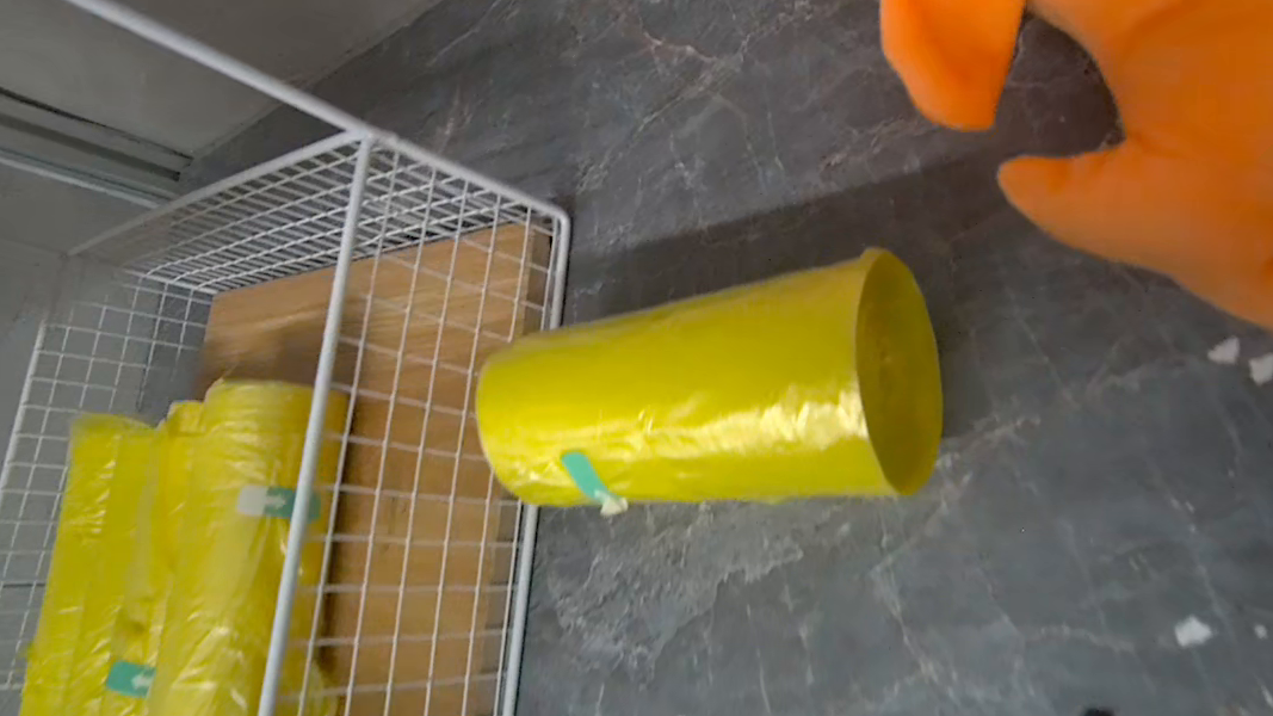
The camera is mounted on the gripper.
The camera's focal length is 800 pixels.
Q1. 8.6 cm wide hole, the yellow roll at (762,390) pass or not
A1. yes

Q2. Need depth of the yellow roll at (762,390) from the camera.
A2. ~18.2 cm

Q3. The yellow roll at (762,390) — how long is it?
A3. ~12.8 cm

